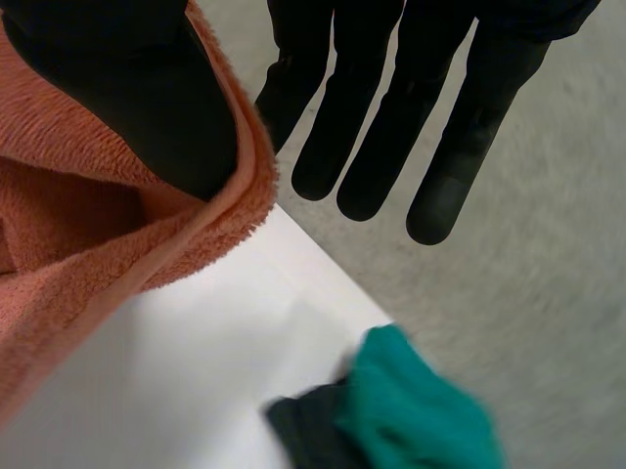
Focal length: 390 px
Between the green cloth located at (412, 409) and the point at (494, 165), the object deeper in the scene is the point at (494, 165).
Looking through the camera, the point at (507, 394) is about 0.660 meters away.
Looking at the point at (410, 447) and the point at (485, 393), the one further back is the point at (485, 393).
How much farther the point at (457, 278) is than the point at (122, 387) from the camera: 0.364 meters.
